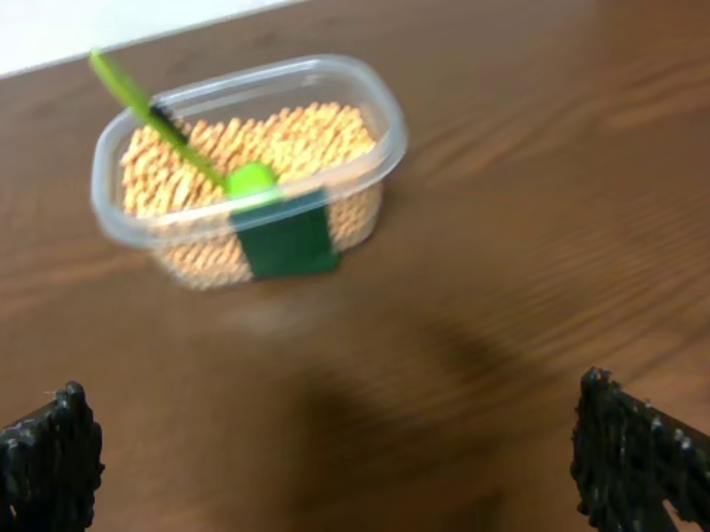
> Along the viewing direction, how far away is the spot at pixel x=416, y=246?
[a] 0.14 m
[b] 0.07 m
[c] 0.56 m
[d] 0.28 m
d
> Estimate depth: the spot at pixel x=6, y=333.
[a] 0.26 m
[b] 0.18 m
a
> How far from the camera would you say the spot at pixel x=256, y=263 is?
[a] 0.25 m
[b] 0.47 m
a
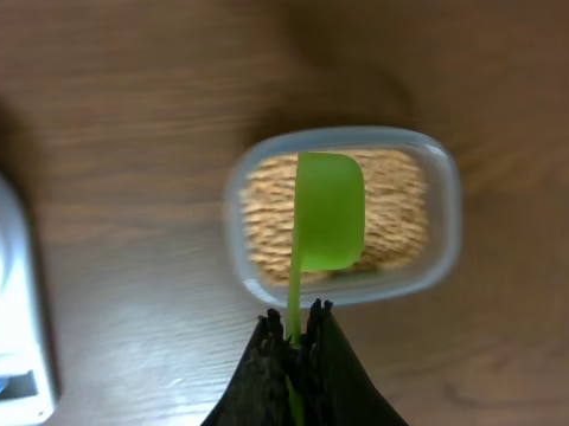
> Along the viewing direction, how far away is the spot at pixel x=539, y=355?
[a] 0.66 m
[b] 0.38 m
b
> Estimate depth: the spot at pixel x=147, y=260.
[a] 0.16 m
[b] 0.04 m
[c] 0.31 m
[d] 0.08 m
c
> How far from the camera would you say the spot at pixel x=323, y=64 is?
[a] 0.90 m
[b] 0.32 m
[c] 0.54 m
b
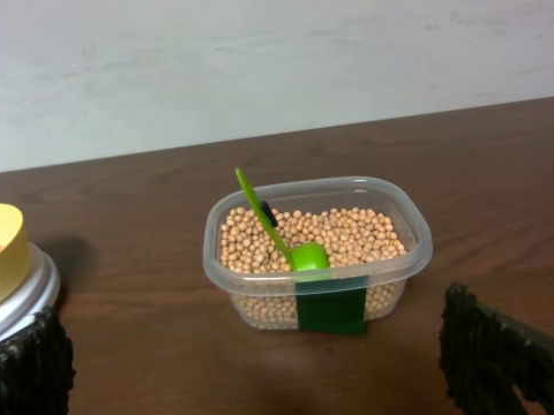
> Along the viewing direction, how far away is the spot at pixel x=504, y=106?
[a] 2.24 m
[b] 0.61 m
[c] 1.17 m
b
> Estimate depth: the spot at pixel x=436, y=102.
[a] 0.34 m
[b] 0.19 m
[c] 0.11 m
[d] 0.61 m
d
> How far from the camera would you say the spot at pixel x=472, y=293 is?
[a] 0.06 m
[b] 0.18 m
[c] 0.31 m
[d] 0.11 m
c
